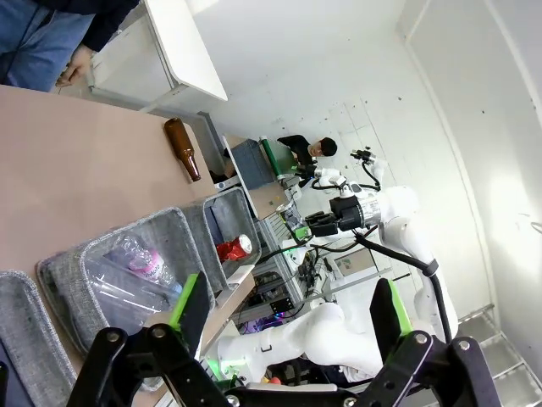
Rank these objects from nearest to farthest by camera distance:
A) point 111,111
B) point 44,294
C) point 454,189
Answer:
1. point 44,294
2. point 111,111
3. point 454,189

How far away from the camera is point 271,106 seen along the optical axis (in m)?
2.814

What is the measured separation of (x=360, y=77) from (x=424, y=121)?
708 mm

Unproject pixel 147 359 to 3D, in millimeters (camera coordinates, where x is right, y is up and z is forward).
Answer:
(-42, -52, 91)

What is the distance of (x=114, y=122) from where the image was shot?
63.1cm

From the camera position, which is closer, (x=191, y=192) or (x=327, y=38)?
(x=191, y=192)

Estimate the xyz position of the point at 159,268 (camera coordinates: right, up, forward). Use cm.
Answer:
(-22.3, -12.1, 58.0)

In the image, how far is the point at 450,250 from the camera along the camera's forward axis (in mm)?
2385

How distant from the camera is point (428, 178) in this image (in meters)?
2.440

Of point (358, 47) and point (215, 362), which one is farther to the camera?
point (358, 47)

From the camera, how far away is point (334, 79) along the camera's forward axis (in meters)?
2.626

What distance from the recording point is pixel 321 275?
7.008 feet

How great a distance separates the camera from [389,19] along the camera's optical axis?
2260mm

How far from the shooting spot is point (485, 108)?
67.71 inches

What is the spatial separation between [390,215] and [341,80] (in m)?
2.215

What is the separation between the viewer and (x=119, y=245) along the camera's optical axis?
19.99 inches

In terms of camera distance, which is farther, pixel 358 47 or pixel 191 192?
pixel 358 47

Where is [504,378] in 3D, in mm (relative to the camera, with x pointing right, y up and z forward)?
(1822, -1330, 1611)

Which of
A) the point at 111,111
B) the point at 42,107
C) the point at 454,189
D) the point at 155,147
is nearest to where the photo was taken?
the point at 42,107

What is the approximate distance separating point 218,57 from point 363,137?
141.9cm

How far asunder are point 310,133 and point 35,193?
8.351ft

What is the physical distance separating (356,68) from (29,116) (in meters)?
2.732

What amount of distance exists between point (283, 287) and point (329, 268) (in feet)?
1.487
